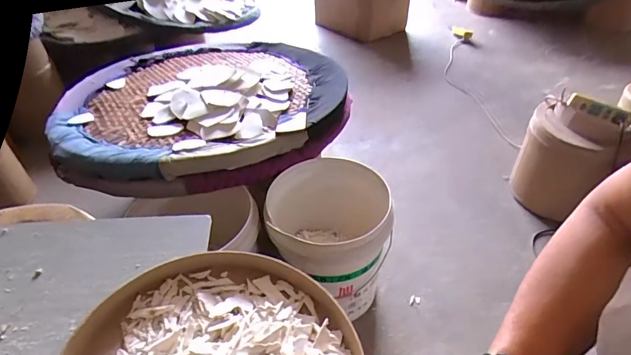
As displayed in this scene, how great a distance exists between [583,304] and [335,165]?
694mm

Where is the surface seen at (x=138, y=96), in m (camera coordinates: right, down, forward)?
(-0.558, -0.256, 1.244)

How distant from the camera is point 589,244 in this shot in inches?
12.15

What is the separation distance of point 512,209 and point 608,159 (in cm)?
30.5

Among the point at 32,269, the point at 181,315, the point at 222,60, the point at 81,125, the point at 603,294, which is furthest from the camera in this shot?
the point at 222,60

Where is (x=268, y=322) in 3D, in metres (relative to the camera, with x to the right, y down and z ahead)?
(-0.055, 0.171, 0.467)

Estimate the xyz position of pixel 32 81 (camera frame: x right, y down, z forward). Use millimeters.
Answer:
(-1094, -372, 1525)

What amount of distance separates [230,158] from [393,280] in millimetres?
552

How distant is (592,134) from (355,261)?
2.388ft

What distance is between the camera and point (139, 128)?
1.061 metres

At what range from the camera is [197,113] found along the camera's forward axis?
1046mm

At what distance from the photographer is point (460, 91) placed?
1472 millimetres

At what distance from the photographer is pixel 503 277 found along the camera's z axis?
3.523ft

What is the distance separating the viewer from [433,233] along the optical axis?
45.36 inches

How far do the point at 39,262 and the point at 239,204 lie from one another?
1.510 ft

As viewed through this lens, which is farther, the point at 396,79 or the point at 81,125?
the point at 396,79

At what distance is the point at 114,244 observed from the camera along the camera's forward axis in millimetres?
573

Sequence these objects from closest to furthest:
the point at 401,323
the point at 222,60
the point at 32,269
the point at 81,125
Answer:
the point at 32,269 → the point at 401,323 → the point at 81,125 → the point at 222,60

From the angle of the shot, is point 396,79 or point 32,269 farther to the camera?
point 396,79

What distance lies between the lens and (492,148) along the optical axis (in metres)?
1.427

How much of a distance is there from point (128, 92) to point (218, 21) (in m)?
0.869

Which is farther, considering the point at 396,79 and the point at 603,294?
the point at 396,79

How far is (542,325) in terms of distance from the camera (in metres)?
0.305
